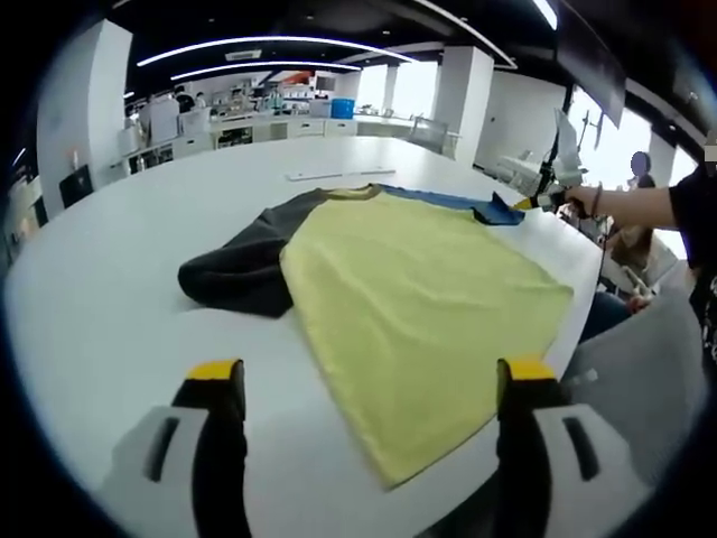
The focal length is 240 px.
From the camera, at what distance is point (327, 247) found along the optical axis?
29.9 centimetres

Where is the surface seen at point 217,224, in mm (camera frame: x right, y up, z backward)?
(-245, 66, -326)

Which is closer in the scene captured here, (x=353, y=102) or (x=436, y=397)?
(x=436, y=397)

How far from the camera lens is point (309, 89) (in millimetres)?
4571

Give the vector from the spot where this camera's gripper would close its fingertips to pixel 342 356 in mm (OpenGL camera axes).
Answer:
(-19, -25, -61)

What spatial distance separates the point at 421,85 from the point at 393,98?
883 mm

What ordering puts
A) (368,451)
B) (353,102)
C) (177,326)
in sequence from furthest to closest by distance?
(353,102), (177,326), (368,451)

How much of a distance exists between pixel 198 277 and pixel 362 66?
7.241 meters

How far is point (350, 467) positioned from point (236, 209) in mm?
418

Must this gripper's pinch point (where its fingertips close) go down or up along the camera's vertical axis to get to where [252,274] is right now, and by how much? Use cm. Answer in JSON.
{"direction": "up", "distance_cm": 4.2}

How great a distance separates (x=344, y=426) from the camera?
5.48 inches

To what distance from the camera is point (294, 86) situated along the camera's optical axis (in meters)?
4.332

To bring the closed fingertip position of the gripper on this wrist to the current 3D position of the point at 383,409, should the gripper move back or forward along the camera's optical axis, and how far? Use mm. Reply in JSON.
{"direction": "forward", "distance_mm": 28}

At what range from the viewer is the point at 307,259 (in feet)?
0.882

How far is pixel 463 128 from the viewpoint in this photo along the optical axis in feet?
11.398

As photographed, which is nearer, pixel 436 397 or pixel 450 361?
pixel 436 397

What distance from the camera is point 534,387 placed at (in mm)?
67

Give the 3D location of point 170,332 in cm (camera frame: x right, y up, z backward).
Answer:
(-19.5, -6.6, -16.6)

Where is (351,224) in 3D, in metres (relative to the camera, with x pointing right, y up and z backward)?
(-0.026, 0.062, -0.354)

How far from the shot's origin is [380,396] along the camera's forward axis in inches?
6.32

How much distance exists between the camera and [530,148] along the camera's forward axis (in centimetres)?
331.8

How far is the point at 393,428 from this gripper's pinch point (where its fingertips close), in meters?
0.072

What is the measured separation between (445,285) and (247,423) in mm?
247

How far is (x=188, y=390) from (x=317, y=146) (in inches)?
37.54

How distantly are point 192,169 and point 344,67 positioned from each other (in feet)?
21.534

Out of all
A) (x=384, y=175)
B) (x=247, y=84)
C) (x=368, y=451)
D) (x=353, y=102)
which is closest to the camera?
(x=368, y=451)

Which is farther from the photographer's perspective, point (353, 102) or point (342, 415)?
point (353, 102)
